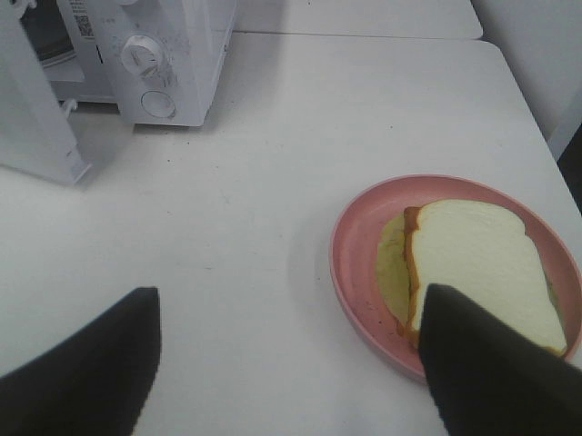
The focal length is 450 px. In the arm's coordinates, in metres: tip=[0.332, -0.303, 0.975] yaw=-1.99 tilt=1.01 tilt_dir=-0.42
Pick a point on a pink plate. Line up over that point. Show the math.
Pink plate: at (358, 242)
Going straight down, the gripper lands: below the image
Offset right in the image ≈ 0.071 m
Offset up in the image ≈ 0.171 m
Image right, in the arm's axes = (cos(yaw), sin(yaw)) = (cos(-1.99), sin(-1.99)) = (-0.407, -0.913)
Image up, in the arm's axes = (-sin(yaw), cos(yaw)) = (0.913, -0.407)
Move = offset right × image right + offset up × image up = 0.071 × (-0.407, -0.913) + 0.171 × (0.913, -0.407) = (0.127, -0.134) m
Target = tip + move = (0.332, -0.303) + (0.127, -0.134) = (0.459, -0.437) m
Distance to move = √(0.127² + (-0.134)²) = 0.185 m
Lined up to begin with (within 0.02 m)? 0.185 ≥ 0.02, so no
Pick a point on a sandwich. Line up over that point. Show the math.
Sandwich: at (477, 272)
Going straight down, the gripper lands: below the image
Offset right in the image ≈ 0.149 m
Offset up in the image ≈ 0.117 m
Image right, in the arm's axes = (cos(yaw), sin(yaw)) = (cos(-1.99), sin(-1.99)) = (-0.407, -0.913)
Image up, in the arm's axes = (-sin(yaw), cos(yaw)) = (0.913, -0.407)
Move = offset right × image right + offset up × image up = 0.149 × (-0.407, -0.913) + 0.117 × (0.913, -0.407) = (0.046, -0.184) m
Target = tip + move = (0.332, -0.303) + (0.046, -0.184) = (0.378, -0.487) m
Distance to move = √(0.046² + (-0.184)²) = 0.190 m
Lined up to begin with (within 0.02 m)? 0.190 ≥ 0.02, so no
